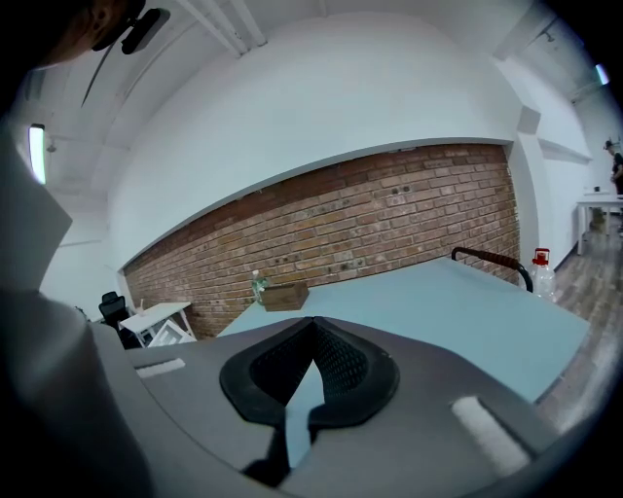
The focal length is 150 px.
Depth reading at pixel (182, 267)?
(a) 253 mm
(b) 1078 mm
(c) 122 mm
(d) 522 mm
Answer: (b) 1078 mm
What's the camera depth reading for pixel (292, 188)?
(a) 506 mm
(b) 314 mm
(c) 817 mm
Answer: (c) 817 mm
Where along the depth axis is pixel (350, 118), counting from the camera?
(a) 293 mm
(b) 1150 mm
(c) 580 mm
Answer: (c) 580 mm
Using depth, how far is pixel (295, 191) from pixel (243, 346)?
(a) 1771 mm
(b) 841 mm
Answer: (b) 841 mm
